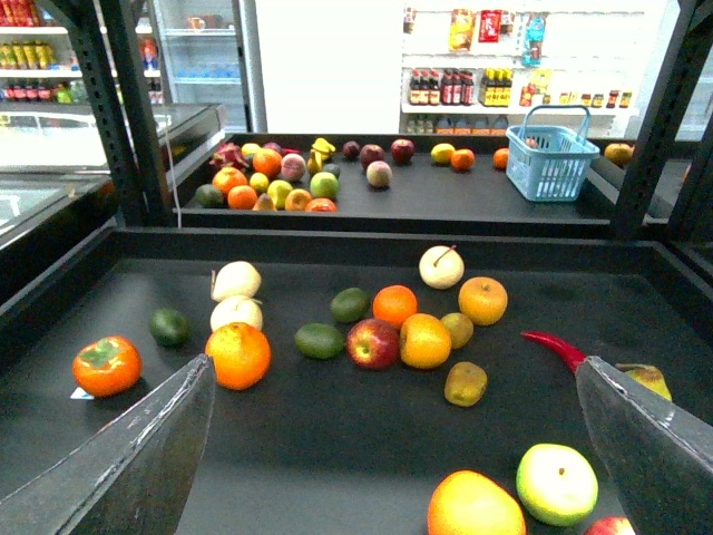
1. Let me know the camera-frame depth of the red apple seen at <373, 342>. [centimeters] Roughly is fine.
The camera is 68cm from the red apple seen at <373, 342>.
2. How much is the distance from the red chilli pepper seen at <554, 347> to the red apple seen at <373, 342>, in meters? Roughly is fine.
I get 0.32m.
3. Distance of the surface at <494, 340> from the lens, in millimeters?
I'd estimate 772mm.
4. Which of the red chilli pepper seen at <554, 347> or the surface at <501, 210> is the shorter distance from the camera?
The closer one is the red chilli pepper seen at <554, 347>.
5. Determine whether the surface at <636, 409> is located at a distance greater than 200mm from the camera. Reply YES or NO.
NO.
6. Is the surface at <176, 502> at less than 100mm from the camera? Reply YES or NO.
YES.
